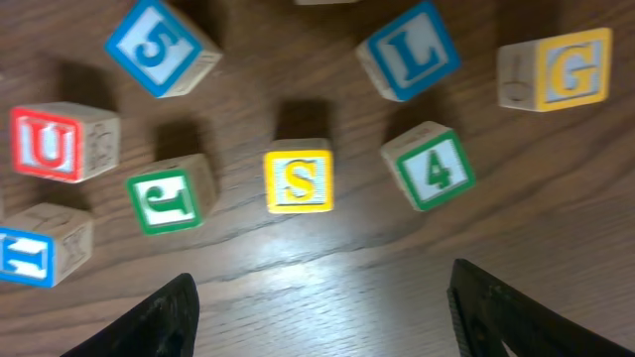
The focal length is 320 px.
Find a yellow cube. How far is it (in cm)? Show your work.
Position in the image: (299, 158)
Edge pixels: (265, 177), (333, 175)
Size in the image = √((333 − 265)² + (177 − 175)²) = 68 px
True size ≈ 3.1 cm
Depth = focal length × true size ÷ size in the image = 320 × 3.1 ÷ 68 = 14.6 cm
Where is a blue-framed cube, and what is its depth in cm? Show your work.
Position in the image: (409, 56)
Edge pixels: (390, 23), (430, 86)
Size in the image = √((430 − 390)² + (86 − 23)²) = 75 px
True size ≈ 3.1 cm
Depth = focal length × true size ÷ size in the image = 320 × 3.1 ÷ 75 = 13.2 cm
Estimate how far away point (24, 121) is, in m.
0.139
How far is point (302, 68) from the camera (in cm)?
16.3
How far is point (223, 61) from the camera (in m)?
0.161
